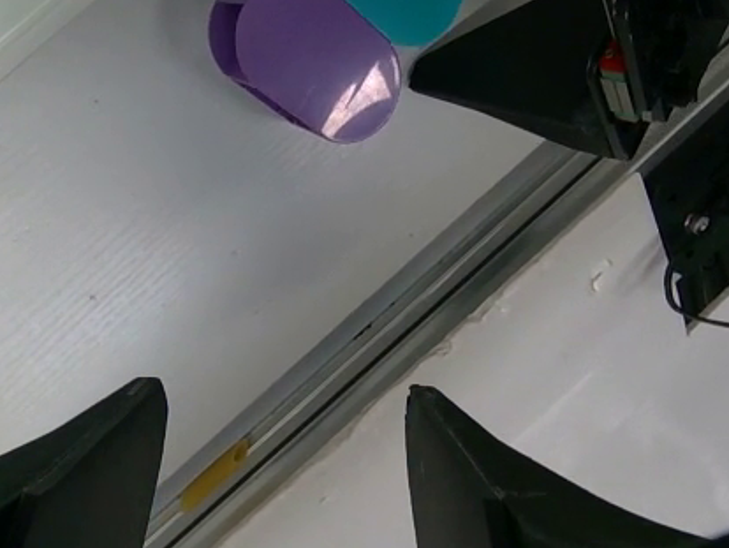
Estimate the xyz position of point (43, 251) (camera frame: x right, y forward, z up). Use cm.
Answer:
(-11.3, 23.4, 0.8)

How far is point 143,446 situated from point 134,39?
0.495 feet

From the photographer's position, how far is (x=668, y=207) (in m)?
0.367

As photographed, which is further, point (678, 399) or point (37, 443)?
point (678, 399)

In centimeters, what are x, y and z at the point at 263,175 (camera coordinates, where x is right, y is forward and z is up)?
(-3.9, 26.4, 3.7)

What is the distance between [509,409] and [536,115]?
0.179m

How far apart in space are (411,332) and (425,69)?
4.72 inches

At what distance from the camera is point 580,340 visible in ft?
1.240

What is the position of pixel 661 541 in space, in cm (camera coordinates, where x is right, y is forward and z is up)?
(2.8, 6.5, -2.5)

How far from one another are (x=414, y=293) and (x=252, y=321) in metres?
0.079

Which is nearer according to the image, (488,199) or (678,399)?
(488,199)

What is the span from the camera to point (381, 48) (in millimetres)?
233

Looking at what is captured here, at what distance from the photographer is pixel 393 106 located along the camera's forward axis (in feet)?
0.798

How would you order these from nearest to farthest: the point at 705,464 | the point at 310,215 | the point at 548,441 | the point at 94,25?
the point at 94,25, the point at 310,215, the point at 548,441, the point at 705,464

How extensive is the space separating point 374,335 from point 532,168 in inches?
4.15

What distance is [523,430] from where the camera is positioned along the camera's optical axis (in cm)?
38.6

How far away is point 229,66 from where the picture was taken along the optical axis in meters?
0.226

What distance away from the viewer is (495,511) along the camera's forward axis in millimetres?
79

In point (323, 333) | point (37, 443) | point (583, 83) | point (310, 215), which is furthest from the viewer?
point (323, 333)

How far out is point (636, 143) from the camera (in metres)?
0.245

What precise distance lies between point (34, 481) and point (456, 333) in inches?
10.33

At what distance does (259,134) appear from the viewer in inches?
10.14

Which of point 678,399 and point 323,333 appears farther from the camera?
point 678,399
